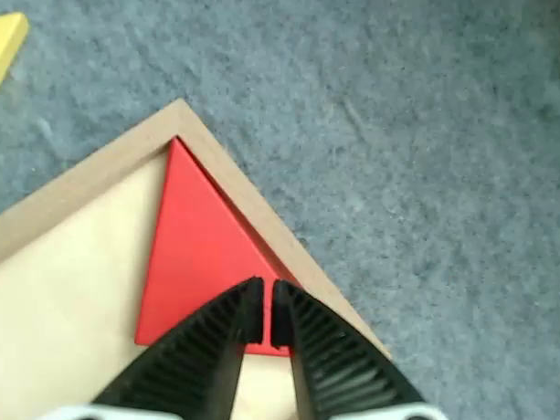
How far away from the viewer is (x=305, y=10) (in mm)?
178

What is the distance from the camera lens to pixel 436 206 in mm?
178

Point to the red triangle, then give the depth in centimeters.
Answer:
[194, 257], 13.9 centimeters

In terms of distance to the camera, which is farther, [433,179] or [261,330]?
[433,179]

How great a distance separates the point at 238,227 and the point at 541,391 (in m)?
0.15

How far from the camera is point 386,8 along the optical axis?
0.19 meters

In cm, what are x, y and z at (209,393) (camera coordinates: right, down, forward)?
(-1.4, 3.6, 8.2)

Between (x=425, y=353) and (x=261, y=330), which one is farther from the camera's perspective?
(x=425, y=353)

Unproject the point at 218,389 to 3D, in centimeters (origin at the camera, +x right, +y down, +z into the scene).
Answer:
(-1.3, 3.8, 8.7)

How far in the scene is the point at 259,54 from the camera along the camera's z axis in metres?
0.17

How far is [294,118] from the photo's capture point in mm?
168

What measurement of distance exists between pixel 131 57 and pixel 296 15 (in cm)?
7.0

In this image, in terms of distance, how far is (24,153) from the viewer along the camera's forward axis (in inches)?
5.55

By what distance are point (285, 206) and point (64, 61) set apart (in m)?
0.10

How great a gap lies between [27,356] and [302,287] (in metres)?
0.09

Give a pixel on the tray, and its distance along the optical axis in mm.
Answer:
[80,172], 136 mm

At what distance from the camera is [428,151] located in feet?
0.59

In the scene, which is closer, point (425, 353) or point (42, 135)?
point (42, 135)

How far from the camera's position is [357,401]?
0.259ft
